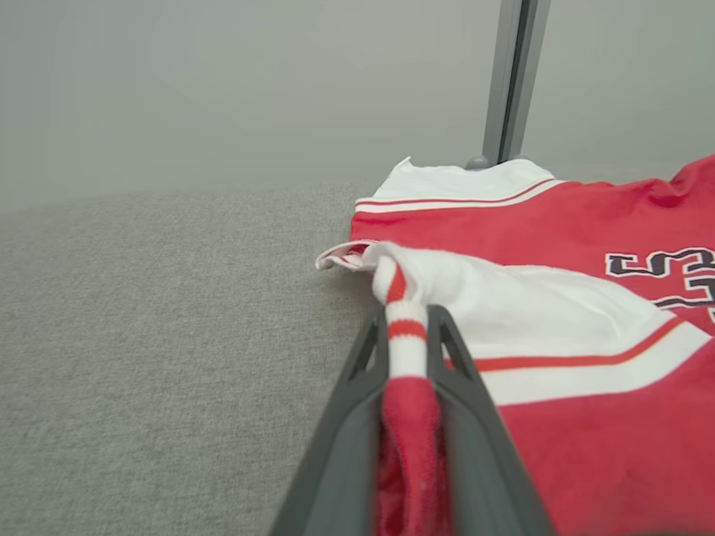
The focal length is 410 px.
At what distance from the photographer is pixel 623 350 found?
0.148 m

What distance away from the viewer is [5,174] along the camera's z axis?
0.678 metres

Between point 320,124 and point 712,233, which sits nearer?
point 712,233

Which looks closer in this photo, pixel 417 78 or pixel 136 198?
pixel 136 198

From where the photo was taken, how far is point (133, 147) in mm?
657

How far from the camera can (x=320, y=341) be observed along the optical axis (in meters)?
0.193

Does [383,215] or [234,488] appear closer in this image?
[234,488]

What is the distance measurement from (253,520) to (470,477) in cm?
10.4

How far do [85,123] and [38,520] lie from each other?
24.86 inches

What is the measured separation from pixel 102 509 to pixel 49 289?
6.13 inches

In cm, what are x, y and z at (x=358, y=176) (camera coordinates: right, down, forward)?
(0.3, -14.9, 68.4)

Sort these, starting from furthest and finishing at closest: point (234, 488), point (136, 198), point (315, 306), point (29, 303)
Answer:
point (136, 198)
point (29, 303)
point (315, 306)
point (234, 488)

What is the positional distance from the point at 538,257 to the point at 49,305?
0.268 m

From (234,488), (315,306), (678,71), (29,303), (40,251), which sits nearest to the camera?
(234,488)

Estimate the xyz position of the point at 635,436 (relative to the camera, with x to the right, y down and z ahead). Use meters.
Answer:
(0.094, 0.058, 0.124)

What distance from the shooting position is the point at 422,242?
0.240m

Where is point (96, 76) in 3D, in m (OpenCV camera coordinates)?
(-0.344, -0.255, 0.598)

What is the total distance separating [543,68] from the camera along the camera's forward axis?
1.916 feet

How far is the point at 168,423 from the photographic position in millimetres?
169

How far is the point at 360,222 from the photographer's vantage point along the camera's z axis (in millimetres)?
263

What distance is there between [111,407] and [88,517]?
4.5cm

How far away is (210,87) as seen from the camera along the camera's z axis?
60.8cm

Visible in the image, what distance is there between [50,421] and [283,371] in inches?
3.69
